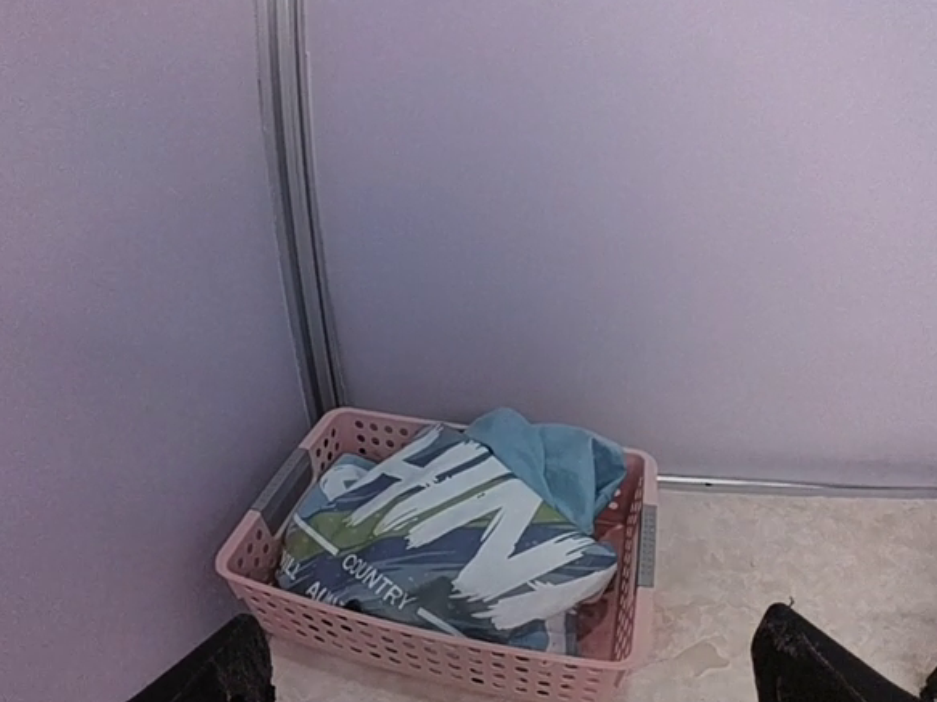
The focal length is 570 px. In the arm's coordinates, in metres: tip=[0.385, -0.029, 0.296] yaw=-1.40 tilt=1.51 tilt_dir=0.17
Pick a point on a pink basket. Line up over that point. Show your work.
Pink basket: at (550, 683)
Going straight down, the gripper lands: below the picture
Error right in the picture ≈ 0.035 m
Error up in the picture ≈ 0.124 m
Picture right, in the arm's axes = (cos(yaw), sin(yaw)) = (cos(-1.40), sin(-1.40)) = (0.170, -0.985)
Picture up, in the arm's axes = (-sin(yaw), cos(yaw)) = (0.985, 0.170)
Move = error right * picture right + error up * picture up = 0.035 * (0.170, -0.985) + 0.124 * (0.985, 0.170) = (0.128, -0.013) m
Goal = tip + move = (0.385, -0.029) + (0.128, -0.013) = (0.513, -0.042) m
Distance to move = sqrt(0.128^2 + (-0.013)^2) = 0.129 m
Lined up before the move (within 0.02 m)? 0.129 >= 0.02, so no
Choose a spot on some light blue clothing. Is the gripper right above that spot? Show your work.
Light blue clothing: at (568, 463)
Going straight down, the gripper lands: below the picture
Error right in the picture ≈ 0.056 m
Error up in the picture ≈ 0.290 m
Picture right, in the arm's axes = (cos(yaw), sin(yaw)) = (cos(-1.40), sin(-1.40)) = (0.170, -0.985)
Picture up, in the arm's axes = (-sin(yaw), cos(yaw)) = (0.985, 0.170)
Move = error right * picture right + error up * picture up = 0.056 * (0.170, -0.985) + 0.290 * (0.985, 0.170) = (0.295, -0.006) m
Goal = tip + move = (0.385, -0.029) + (0.295, -0.006) = (0.680, -0.035) m
Distance to move = sqrt(0.295^2 + (-0.006)^2) = 0.295 m
Lined up (within 0.02 m)? 0.295 >= 0.02, so no
